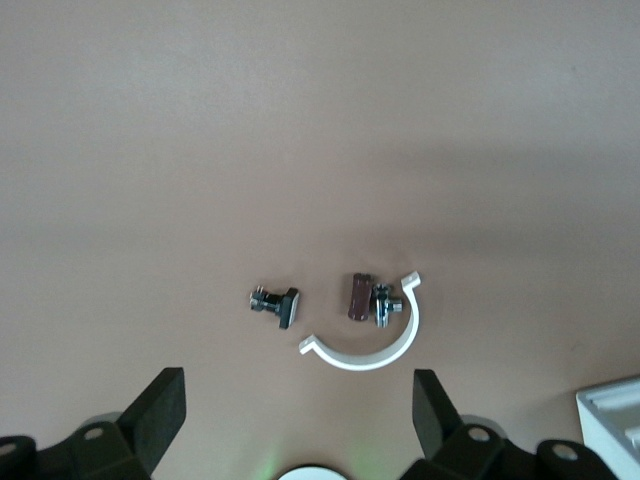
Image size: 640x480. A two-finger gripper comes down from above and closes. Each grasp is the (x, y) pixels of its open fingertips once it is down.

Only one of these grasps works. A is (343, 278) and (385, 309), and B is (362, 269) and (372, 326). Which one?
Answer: B

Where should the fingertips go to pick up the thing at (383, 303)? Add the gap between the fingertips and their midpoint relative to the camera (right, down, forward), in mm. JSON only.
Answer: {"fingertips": [[345, 281], [392, 319]], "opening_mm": 90, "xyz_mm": [65, 79, 543]}

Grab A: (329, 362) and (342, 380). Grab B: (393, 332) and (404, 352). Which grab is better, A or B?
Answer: B

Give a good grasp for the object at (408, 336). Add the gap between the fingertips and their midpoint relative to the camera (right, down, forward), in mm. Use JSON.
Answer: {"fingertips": [[386, 332], [415, 348]], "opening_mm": 51, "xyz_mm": [114, 140, 562]}

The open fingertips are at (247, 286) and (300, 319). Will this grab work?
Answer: Yes

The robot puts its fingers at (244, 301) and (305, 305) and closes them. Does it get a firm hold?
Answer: Yes

